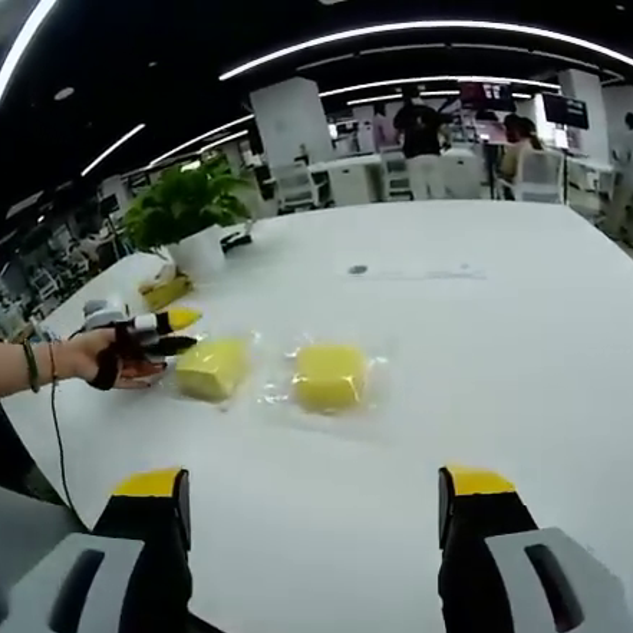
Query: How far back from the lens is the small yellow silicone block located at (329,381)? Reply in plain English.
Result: The image puts the small yellow silicone block located at (329,381) at a depth of 31.1 centimeters.
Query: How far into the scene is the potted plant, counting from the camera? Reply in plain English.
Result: The z-distance from the camera to the potted plant is 65.1 centimeters.
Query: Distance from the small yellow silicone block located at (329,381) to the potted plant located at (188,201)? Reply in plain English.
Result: The potted plant located at (188,201) and the small yellow silicone block located at (329,381) are 60.7 centimeters apart.
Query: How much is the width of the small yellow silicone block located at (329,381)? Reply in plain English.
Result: Measured across, the small yellow silicone block located at (329,381) comes to 7.4 centimeters.
